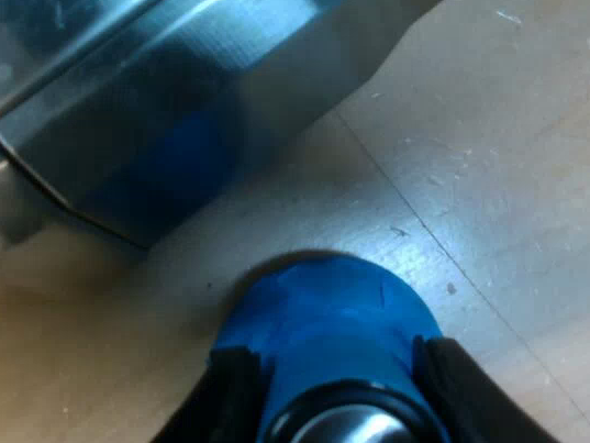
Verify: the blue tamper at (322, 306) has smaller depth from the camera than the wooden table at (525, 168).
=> yes
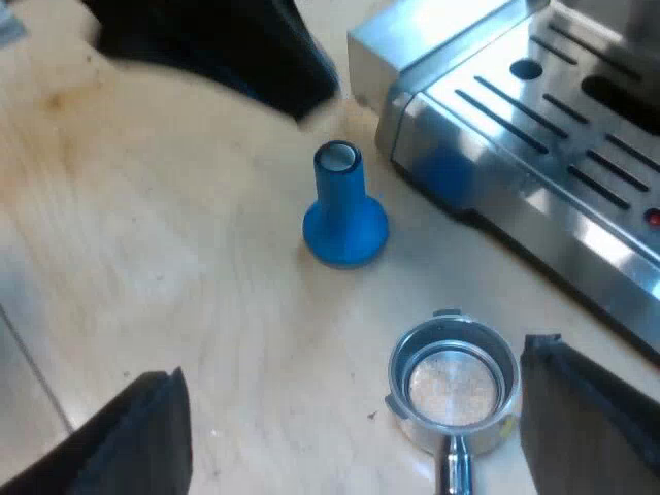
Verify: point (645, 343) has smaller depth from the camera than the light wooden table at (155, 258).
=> yes
